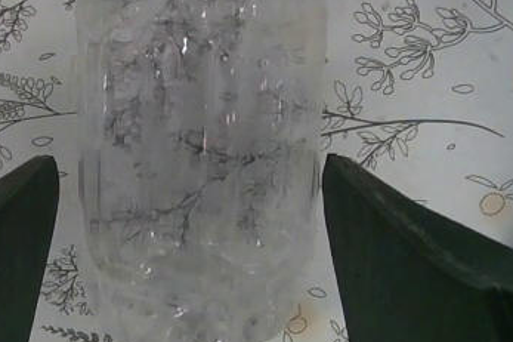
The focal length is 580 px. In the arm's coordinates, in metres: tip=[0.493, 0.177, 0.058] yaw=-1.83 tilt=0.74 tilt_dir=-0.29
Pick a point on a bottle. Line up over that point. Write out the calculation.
Bottle: at (203, 5)
Going straight down, the gripper lands at: (189, 142)
Gap right in the image ≈ 0.004 m
Gap up in the image ≈ 0.043 m
Image right, in the arm's axes = (cos(yaw), sin(yaw)) = (cos(-1.83), sin(-1.83)) = (-0.256, -0.967)
Image up, in the arm's axes = (-sin(yaw), cos(yaw)) = (0.967, -0.256)
Move = gap right · image right + gap up · image up = 0.004 · (-0.256, -0.967) + 0.043 · (0.967, -0.256) = (0.041, -0.015) m
New position = tip + move = (0.493, 0.177) + (0.041, -0.015) = (0.534, 0.162) m
Distance to move = √(0.041² + (-0.015)²) = 0.044 m
Lined up before moving (within 0.02 m)? 0.044 ≥ 0.02, so no
